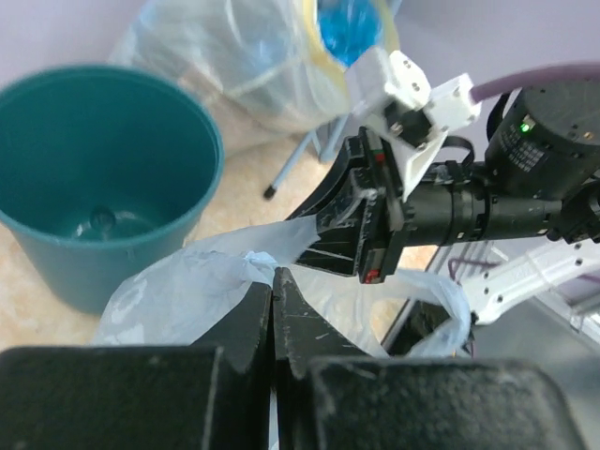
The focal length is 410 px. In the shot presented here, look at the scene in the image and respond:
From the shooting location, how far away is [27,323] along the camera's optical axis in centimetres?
53.2

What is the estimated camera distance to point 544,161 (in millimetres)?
230

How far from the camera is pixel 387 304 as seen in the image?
0.73m

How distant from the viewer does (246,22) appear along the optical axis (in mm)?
507

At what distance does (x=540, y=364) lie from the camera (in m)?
0.77

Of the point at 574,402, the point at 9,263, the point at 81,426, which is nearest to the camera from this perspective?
the point at 81,426

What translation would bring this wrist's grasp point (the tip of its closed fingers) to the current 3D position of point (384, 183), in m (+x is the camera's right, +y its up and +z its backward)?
(0.060, 0.044, -0.099)

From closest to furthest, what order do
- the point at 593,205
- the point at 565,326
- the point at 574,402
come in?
the point at 593,205
the point at 574,402
the point at 565,326

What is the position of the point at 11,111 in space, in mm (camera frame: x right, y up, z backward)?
(-309, 122, -411)

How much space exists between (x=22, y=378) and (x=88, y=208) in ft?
2.20

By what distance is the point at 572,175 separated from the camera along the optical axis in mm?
237

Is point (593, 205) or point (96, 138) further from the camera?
point (96, 138)

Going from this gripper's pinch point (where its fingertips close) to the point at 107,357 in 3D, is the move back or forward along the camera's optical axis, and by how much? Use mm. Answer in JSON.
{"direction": "back", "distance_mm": 116}

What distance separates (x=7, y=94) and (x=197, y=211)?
0.24 meters

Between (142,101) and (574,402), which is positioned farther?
(574,402)

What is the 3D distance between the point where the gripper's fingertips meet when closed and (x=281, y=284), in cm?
2.4

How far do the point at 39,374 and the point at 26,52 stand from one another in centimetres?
78.9

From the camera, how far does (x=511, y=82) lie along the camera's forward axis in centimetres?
21.4

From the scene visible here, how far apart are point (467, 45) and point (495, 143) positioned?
1.746ft

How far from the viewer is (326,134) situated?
3.022 ft

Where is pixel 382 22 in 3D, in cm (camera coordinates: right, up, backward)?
(13.1, 32.7, -66.1)

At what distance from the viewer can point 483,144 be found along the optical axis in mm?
779

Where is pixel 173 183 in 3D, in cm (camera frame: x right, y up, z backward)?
(-18.5, 6.1, -58.0)

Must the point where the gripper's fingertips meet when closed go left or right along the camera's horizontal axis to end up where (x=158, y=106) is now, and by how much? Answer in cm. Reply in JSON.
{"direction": "left", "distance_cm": 16.8}

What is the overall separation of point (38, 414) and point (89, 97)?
1.757 feet

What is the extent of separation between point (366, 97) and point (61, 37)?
2.252 ft
